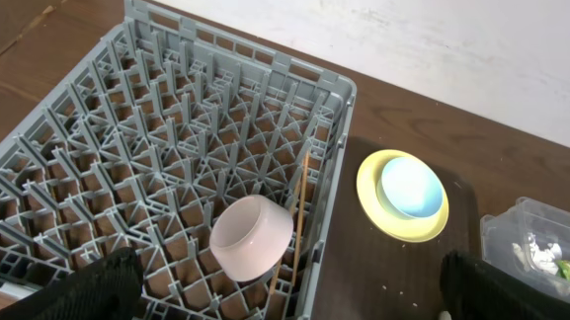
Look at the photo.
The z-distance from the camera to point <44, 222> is 46.2 cm.
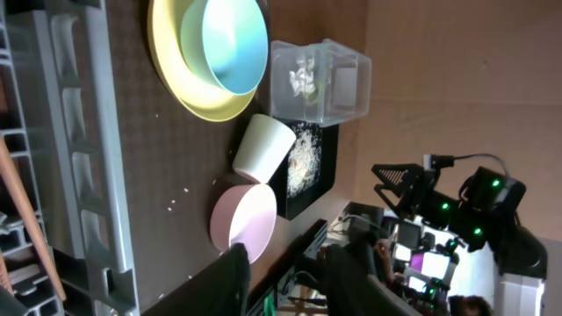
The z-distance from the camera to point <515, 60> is 78.3 cm.
